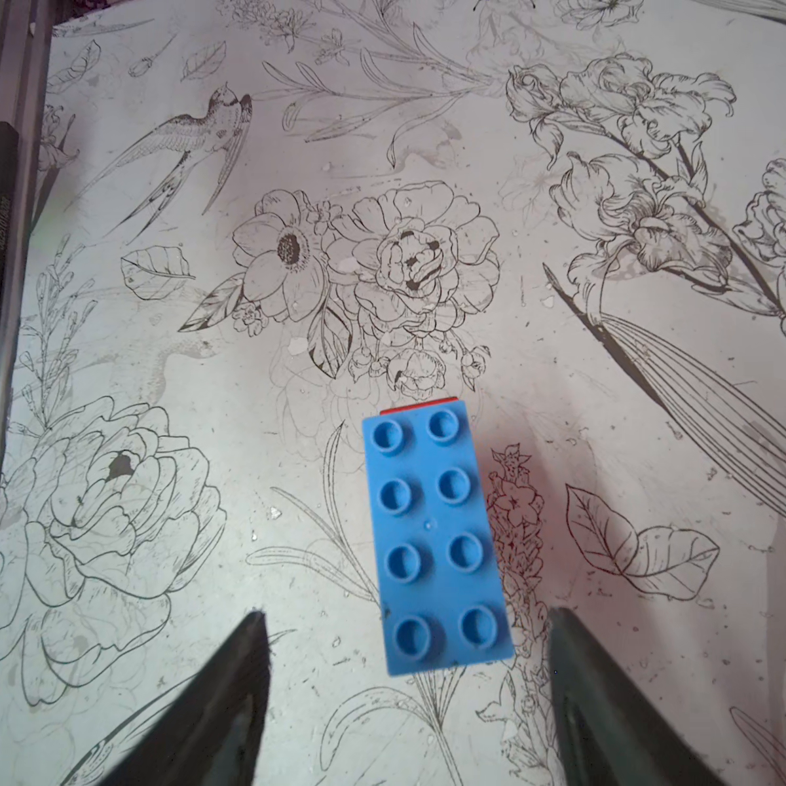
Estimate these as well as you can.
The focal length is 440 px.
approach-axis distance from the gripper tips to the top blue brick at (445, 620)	0.012 m
